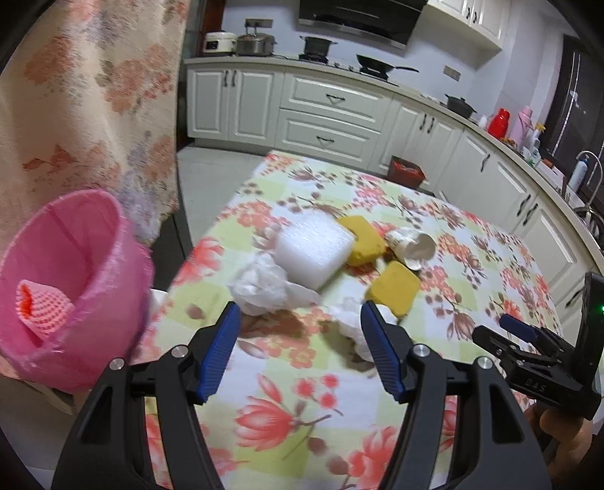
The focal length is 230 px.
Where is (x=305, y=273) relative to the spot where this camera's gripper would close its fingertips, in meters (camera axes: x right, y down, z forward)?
(0.005, -0.010, 0.100)

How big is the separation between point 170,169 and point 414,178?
1.44 m

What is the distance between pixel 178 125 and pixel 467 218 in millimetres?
2145

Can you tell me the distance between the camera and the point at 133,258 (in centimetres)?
17.9

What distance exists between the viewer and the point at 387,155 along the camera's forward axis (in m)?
1.52

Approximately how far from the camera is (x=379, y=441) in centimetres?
15.0

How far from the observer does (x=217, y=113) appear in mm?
1468

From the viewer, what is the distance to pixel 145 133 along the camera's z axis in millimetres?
367

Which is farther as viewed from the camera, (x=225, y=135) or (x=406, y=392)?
(x=225, y=135)

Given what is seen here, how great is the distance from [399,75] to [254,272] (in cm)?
213.2

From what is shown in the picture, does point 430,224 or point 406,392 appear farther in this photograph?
point 430,224

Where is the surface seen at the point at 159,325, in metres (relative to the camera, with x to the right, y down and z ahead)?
(-0.141, 0.077, 0.193)

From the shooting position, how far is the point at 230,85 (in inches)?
51.19

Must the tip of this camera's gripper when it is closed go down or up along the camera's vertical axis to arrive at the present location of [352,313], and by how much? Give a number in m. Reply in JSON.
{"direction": "down", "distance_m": 0.025}

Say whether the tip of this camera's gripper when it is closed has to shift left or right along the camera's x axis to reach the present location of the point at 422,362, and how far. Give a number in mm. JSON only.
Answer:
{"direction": "right", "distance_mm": 43}

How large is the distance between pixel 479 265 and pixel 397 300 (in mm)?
263

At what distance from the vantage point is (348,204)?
1.259ft

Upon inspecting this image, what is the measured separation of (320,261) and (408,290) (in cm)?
10.8

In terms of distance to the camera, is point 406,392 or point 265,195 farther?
point 265,195

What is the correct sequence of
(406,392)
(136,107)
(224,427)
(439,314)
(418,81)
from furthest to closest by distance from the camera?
(418,81) → (136,107) → (439,314) → (224,427) → (406,392)

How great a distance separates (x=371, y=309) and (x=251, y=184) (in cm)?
32.5

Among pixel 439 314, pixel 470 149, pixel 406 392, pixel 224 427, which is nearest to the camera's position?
pixel 406 392

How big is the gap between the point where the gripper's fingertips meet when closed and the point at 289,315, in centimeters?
10.6

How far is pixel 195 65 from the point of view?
117.6 centimetres

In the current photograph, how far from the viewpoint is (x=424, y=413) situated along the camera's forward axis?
46mm

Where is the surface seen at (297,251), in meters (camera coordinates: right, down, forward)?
(-0.003, 0.003, 0.228)

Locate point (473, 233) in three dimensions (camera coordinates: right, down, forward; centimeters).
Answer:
(38.3, -3.3, 41.3)
